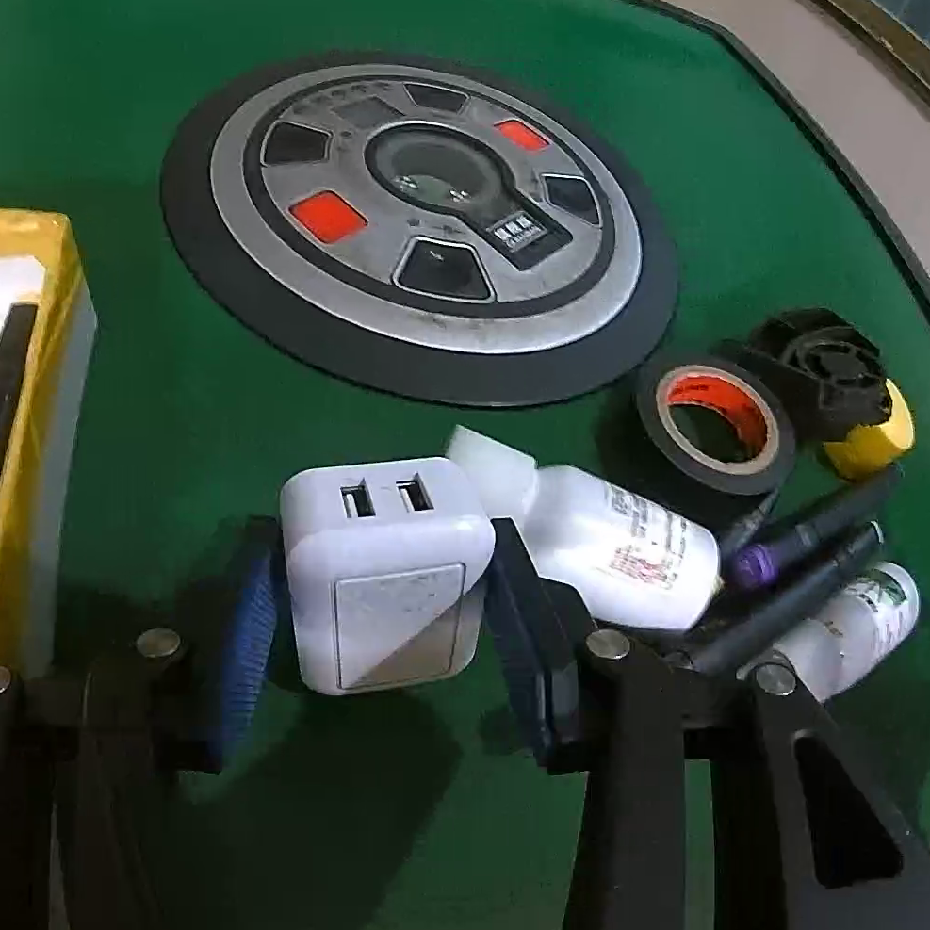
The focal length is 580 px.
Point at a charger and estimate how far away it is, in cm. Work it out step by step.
Pixel: (385, 545)
Edges: (289, 586), (487, 564)
Size in pixels = sqrt((487 - 289)^2 + (586 - 564)^2) = 199 px
Real size ≈ 3.6 cm
Distance = focal length * real size / size in pixels = 580 * 3.6 / 199 = 10.5 cm
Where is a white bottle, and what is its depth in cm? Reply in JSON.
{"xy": [642, 565], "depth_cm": 12.4}
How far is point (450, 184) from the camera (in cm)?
23.2
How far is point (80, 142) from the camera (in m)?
0.21
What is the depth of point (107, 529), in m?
0.14
